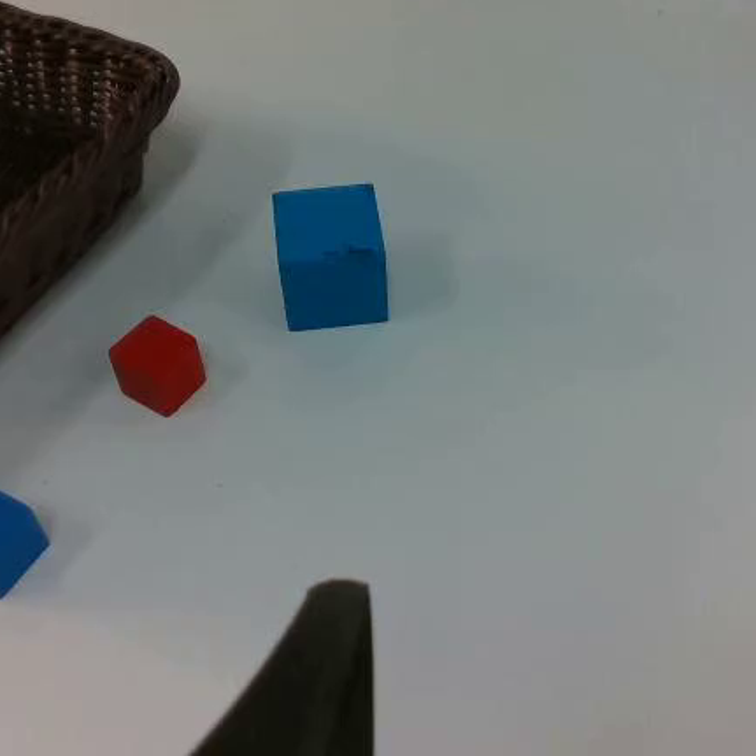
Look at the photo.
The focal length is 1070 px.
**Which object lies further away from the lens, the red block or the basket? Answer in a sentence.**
It's the basket.

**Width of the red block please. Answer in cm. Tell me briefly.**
The red block: about 3.9 cm.

